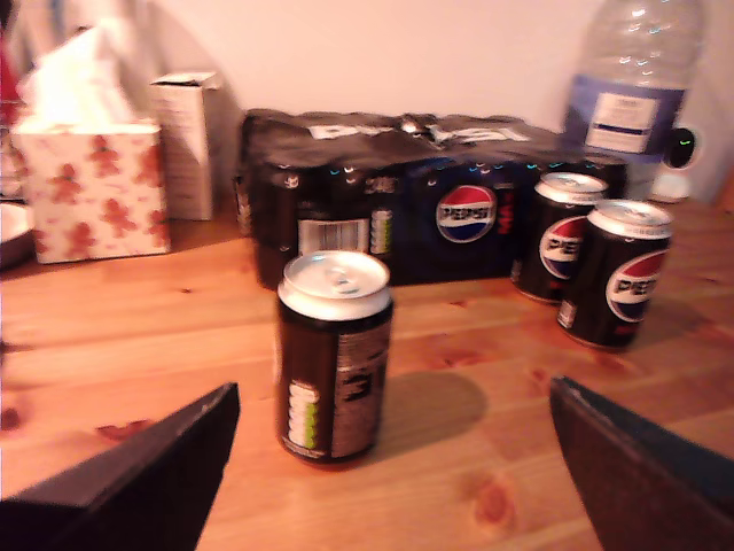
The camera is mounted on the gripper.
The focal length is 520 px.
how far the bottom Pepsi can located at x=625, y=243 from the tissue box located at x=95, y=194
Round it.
roughly 18 inches

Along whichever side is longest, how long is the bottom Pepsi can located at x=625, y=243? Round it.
roughly 5 inches

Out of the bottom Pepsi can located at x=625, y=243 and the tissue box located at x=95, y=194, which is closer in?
the bottom Pepsi can

